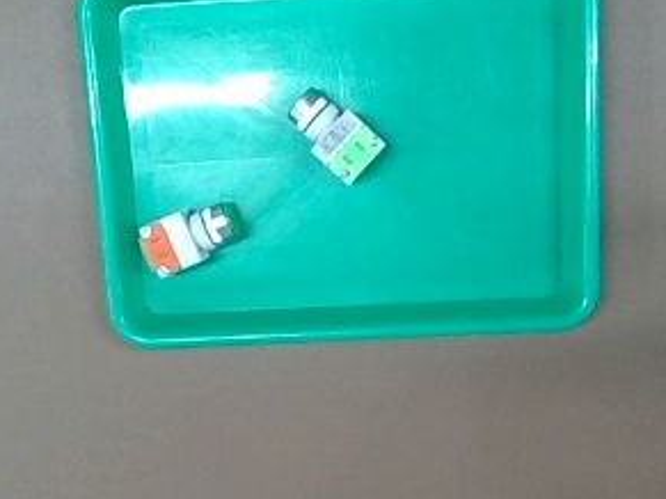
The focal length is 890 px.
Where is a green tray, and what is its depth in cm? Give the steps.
Location: (458, 46)
Edge pixels: (96, 156), (596, 133)
Apparent size = √((596 − 96)² + (156 − 133)²) = 501 px
Actual size ≈ 33.4 cm
Depth = focal length × actual size / apparent size = 890 × 33.4 / 501 = 59.3 cm
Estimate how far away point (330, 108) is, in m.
0.586
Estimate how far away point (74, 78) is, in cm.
60.6
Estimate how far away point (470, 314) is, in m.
0.619
